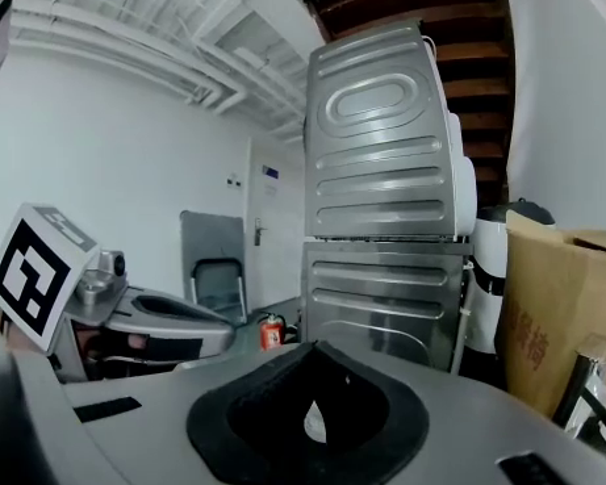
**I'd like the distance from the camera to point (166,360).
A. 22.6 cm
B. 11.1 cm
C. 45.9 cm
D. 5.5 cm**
B

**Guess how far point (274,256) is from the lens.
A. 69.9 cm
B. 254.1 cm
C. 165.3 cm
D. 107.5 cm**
B

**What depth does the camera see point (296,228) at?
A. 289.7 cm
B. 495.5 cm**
A

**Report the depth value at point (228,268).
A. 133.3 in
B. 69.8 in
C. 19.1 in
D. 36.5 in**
B

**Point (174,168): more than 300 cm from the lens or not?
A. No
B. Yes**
A

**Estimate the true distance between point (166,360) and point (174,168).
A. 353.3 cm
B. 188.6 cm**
B

